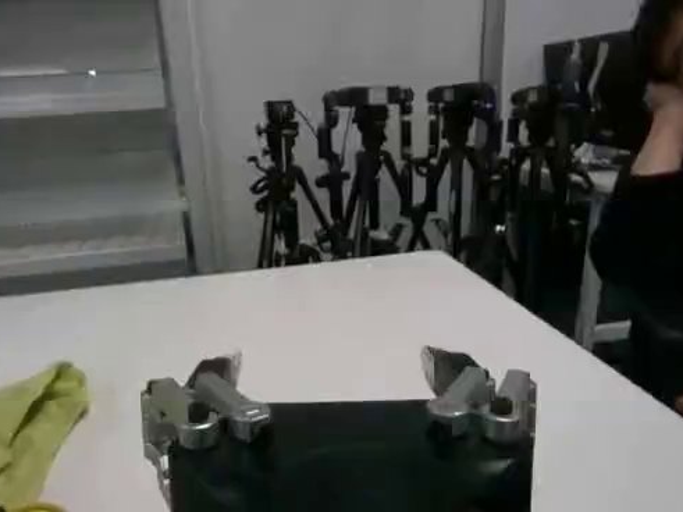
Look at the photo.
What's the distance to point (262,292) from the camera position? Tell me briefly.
659 mm from the camera.

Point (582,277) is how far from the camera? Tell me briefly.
It's roughly 1460 mm from the lens.

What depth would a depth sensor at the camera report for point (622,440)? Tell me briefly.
Approximately 350 mm.

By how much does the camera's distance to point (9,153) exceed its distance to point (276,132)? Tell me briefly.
That's about 201 mm.

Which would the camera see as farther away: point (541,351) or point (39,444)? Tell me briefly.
The farther one is point (541,351).

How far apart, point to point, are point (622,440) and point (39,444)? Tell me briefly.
About 459 mm.

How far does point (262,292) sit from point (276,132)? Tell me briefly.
approx 594 mm

